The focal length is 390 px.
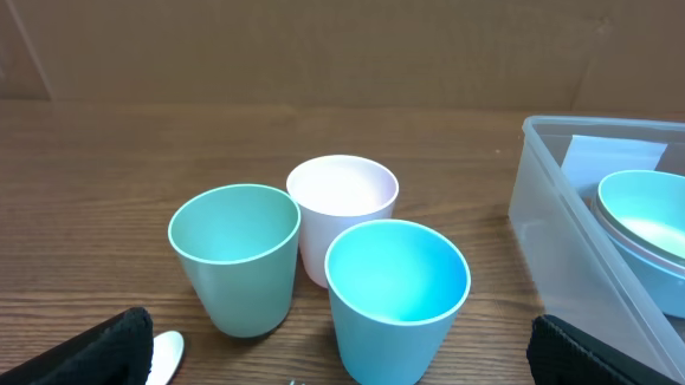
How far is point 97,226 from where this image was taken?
0.352 metres

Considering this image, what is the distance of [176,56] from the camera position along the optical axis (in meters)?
0.542

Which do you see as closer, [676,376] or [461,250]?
[676,376]

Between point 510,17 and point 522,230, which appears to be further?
point 510,17

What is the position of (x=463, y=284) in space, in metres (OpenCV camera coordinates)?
(0.063, 0.048, 0.200)

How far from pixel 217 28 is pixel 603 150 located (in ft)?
1.574

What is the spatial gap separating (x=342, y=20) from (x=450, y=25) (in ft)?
0.486

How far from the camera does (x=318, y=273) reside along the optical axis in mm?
286

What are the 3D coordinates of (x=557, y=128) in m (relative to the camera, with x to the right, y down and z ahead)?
(0.183, -0.055, 0.323)

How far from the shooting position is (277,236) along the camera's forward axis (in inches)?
10.80

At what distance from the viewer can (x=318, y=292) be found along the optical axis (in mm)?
295

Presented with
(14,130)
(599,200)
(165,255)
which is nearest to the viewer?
(599,200)

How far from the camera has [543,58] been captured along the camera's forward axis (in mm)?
553

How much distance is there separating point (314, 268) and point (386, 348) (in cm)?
10.5

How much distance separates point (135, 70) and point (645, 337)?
2.058 ft

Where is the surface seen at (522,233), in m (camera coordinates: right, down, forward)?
(0.158, 0.036, 0.336)

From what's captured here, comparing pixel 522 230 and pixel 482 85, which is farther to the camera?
pixel 482 85

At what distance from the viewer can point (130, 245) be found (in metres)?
0.332

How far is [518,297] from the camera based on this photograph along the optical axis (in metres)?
0.296

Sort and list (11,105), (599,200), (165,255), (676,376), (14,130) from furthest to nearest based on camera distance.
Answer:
1. (11,105)
2. (14,130)
3. (165,255)
4. (599,200)
5. (676,376)

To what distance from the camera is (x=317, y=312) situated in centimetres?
28.0

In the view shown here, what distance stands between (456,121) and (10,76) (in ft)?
2.140

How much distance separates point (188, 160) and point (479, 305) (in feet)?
1.153
